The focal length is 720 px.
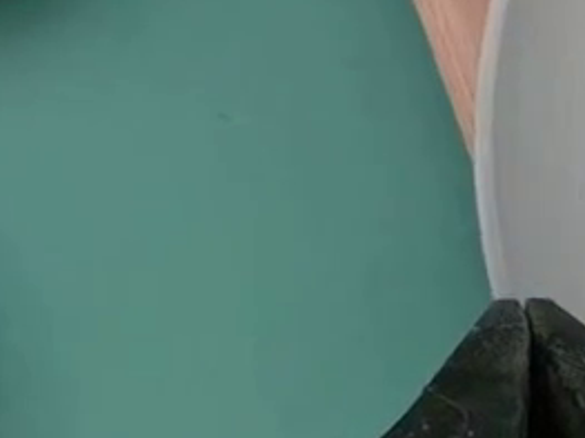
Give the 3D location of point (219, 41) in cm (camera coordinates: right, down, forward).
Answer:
(-1.9, -5.0, 21.3)

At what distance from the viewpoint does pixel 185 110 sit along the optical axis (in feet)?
0.704

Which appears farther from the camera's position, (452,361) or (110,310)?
(110,310)

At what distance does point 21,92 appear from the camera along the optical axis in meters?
0.230

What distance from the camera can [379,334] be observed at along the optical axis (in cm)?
19.5

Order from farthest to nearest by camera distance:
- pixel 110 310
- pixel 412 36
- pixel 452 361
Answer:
1. pixel 110 310
2. pixel 412 36
3. pixel 452 361

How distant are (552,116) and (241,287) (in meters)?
0.113

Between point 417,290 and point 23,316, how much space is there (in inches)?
4.45

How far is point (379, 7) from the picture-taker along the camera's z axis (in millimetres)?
200

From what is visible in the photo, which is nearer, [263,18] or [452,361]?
[452,361]

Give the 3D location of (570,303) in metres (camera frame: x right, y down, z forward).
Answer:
(0.046, 0.014, 0.115)

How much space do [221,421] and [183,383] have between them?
0.015 meters

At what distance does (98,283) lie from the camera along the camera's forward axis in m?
0.220

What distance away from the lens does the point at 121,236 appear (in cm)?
21.9

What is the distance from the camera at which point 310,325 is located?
0.201 meters

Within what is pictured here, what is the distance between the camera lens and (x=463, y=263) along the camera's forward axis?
190 millimetres

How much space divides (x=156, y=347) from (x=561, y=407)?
0.507 ft

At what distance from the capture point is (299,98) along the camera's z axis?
20.5 centimetres

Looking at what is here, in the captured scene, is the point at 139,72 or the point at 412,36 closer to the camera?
the point at 412,36

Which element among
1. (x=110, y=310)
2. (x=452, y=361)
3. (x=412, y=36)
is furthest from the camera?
(x=110, y=310)

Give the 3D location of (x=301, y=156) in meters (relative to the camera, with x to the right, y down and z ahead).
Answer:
(0.003, -0.017, 0.204)

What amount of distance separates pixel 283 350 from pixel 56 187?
0.265 feet

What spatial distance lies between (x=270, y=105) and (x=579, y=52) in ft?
0.343
